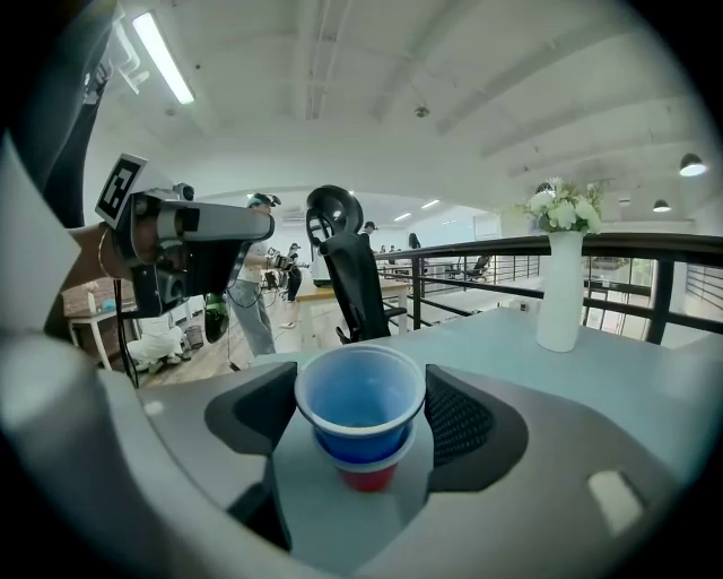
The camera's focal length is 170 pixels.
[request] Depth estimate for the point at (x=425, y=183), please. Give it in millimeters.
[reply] It's 2932 millimeters away.
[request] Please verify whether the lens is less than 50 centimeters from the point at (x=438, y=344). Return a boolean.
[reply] true
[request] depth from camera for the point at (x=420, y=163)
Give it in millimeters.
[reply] About 2812 millimeters.
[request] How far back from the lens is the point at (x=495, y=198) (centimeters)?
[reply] 348.1 centimeters or so.
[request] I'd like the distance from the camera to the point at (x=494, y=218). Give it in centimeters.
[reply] I'd estimate 395.7 centimeters.
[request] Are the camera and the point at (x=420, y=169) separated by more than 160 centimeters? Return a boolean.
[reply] true
